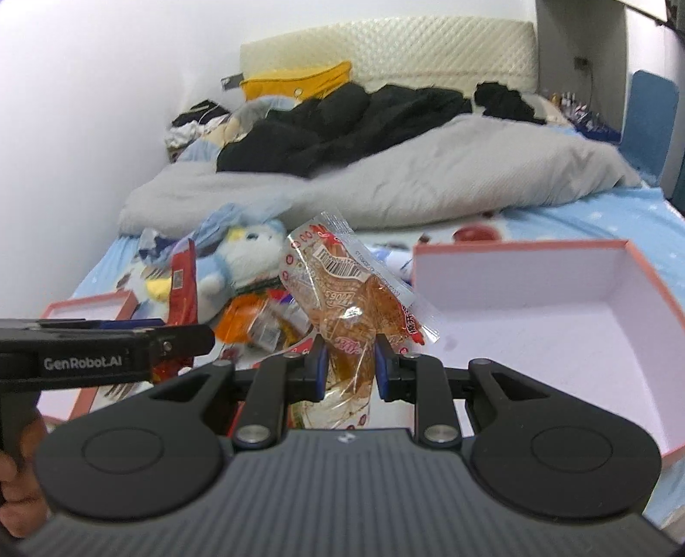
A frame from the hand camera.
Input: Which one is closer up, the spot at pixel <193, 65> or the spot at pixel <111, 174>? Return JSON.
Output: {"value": "spot at pixel <111, 174>"}
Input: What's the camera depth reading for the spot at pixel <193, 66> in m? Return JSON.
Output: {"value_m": 1.66}
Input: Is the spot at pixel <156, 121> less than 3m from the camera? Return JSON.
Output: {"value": true}
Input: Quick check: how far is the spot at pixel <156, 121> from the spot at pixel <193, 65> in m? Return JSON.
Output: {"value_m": 0.55}
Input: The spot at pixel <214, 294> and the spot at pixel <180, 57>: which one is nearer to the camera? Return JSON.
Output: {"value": "spot at pixel <214, 294>"}
